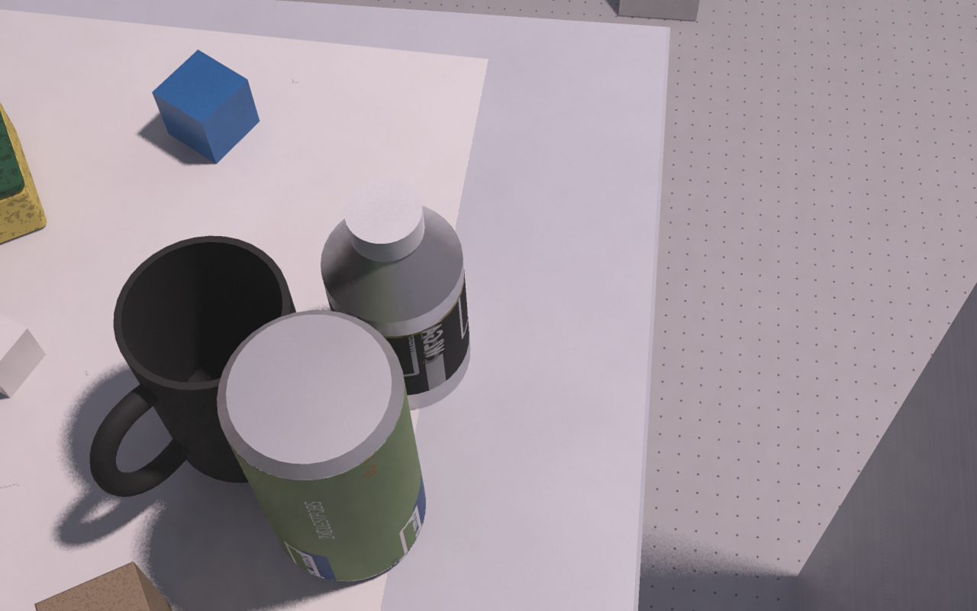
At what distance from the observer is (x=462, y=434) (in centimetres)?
56.4

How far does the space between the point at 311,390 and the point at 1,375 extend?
7.83 inches

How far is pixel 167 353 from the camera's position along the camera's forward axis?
0.547 m

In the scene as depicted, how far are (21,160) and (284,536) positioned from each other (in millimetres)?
252

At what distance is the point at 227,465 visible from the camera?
0.538 m

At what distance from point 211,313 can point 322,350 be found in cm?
12.2

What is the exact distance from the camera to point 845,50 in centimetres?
184.8

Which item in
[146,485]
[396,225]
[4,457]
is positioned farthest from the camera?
[4,457]

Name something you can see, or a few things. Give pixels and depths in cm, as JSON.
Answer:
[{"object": "block", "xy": [207, 106], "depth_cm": 61.7}, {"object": "can", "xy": [326, 441], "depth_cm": 43.1}]

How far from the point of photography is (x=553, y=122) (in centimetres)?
64.9

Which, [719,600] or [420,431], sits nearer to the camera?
[420,431]

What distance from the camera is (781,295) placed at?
1648 mm

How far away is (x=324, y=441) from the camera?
1.415 feet

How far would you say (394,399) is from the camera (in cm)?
44.0

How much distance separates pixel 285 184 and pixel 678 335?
1.053 m

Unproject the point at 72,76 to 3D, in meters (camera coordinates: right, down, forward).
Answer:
(-0.221, -0.121, 0.671)

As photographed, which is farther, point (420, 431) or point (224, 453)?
point (420, 431)

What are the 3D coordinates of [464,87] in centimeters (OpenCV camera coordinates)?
(-1.3, -11.4, 66.1)
